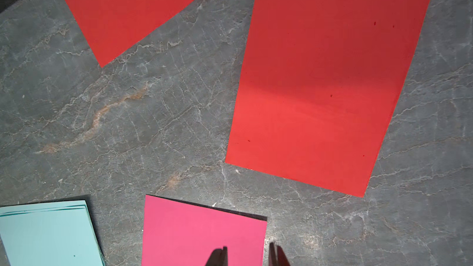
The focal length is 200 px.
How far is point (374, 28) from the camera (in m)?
0.185
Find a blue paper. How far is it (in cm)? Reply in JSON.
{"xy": [56, 259], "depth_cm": 26.9}
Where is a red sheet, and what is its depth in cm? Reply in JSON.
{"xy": [118, 11], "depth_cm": 21.3}
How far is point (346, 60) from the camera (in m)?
0.192
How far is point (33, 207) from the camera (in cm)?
26.2
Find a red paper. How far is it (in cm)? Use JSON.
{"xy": [332, 41], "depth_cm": 19.1}
